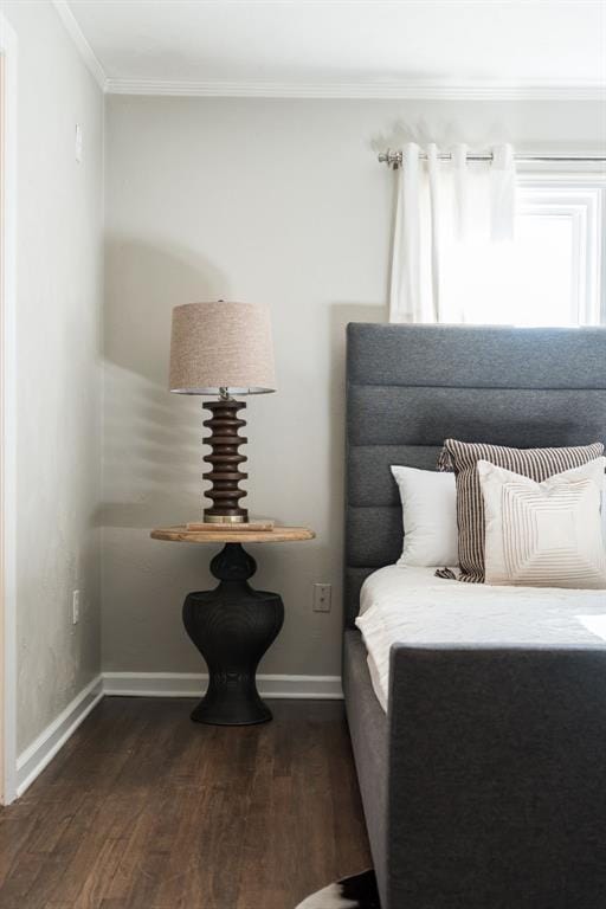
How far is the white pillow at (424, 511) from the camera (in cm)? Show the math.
Edges: (420, 469), (424, 568)
Real size ≈ 35.9 cm
Size in pixels = √((424 - 420)² + (568 - 469)²) = 99 px
Focal length ≈ 980 px
Depth = focal length × real size / size in pixels = 980 × 35.9 / 99 = 355.4 cm
